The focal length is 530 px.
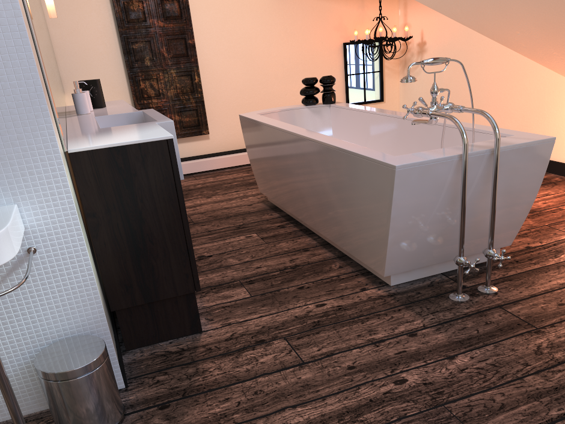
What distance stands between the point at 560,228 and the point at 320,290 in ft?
4.98

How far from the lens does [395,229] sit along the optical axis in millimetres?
2238

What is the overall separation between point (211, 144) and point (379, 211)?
3.32m

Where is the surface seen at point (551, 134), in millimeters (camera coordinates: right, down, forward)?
(2060, -592, 4107)

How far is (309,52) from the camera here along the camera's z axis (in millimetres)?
5430

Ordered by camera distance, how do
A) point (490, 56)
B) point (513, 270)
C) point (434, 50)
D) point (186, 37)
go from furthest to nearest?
point (434, 50)
point (186, 37)
point (490, 56)
point (513, 270)

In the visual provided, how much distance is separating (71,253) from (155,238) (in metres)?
0.39

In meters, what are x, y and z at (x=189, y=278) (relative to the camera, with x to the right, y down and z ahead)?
(-0.38, 0.27, 2.15)

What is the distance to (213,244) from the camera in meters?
3.27

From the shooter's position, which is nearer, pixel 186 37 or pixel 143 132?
pixel 143 132

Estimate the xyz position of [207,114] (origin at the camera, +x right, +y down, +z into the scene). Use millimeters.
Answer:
(-728, -945, 5220)

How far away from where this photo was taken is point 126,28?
15.4ft

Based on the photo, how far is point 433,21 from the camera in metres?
5.17

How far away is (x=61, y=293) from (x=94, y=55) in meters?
3.53

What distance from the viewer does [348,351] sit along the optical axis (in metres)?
2.05

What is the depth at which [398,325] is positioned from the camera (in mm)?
2198

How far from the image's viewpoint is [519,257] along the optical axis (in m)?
2.73

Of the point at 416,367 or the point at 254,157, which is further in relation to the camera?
the point at 254,157

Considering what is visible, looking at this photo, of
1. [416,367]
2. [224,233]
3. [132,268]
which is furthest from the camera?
[224,233]

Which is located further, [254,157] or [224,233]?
[254,157]

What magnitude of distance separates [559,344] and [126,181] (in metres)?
1.71

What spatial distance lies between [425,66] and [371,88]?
0.62m

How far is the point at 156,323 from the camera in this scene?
2187 millimetres
